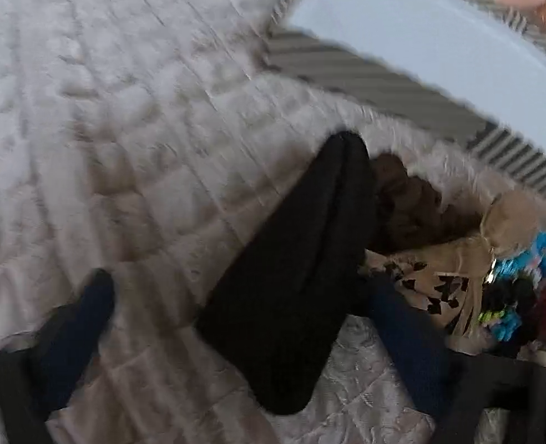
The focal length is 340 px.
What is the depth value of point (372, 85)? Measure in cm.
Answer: 18.9 cm
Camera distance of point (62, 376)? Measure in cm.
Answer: 6.6 cm
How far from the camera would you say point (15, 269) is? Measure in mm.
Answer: 132 mm
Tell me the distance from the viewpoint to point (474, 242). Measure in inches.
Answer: 5.0 in
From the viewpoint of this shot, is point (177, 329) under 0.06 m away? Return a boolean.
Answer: false
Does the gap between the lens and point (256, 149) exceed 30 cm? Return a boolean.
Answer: false
